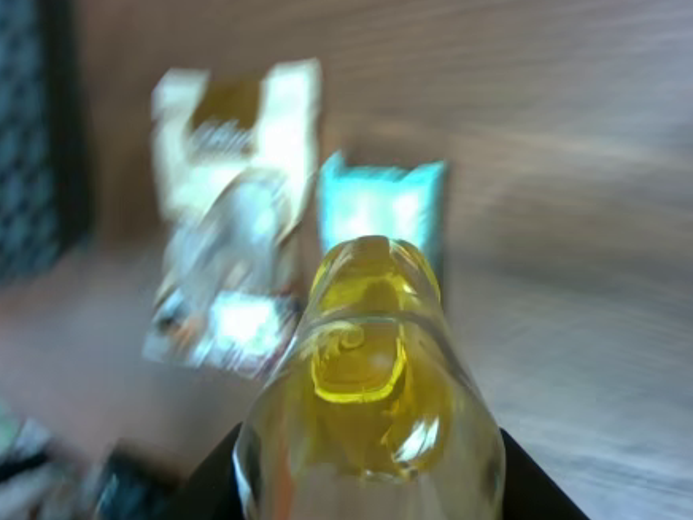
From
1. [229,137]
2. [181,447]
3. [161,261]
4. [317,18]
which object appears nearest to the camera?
[317,18]

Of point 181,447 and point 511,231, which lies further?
point 181,447

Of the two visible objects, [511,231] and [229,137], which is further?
[229,137]

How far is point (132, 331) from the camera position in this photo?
1.759 ft

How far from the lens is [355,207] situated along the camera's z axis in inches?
12.49

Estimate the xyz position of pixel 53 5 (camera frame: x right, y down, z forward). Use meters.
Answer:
(-0.252, -0.220, 0.464)

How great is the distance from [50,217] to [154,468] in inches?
10.86

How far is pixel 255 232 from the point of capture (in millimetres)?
381

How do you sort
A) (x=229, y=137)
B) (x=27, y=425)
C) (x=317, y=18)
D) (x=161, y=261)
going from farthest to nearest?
(x=27, y=425) → (x=161, y=261) → (x=229, y=137) → (x=317, y=18)

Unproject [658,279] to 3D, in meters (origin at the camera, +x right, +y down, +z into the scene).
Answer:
(0.160, 0.010, 0.251)

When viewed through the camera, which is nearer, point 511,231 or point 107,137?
point 511,231

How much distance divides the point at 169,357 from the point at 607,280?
402 mm

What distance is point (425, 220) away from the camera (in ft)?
0.97

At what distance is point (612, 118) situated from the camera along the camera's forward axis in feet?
0.82

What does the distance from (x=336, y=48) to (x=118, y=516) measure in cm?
52.4

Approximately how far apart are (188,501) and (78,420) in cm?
66.9

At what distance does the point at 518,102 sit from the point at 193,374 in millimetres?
374

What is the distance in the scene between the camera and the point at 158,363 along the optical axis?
20.58 inches

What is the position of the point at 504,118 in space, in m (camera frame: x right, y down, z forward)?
(0.089, -0.079, 0.282)

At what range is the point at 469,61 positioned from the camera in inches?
11.35

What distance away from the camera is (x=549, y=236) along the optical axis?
28.0cm

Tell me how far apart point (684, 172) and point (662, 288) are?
5.9 cm

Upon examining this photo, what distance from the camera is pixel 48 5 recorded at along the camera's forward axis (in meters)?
0.46
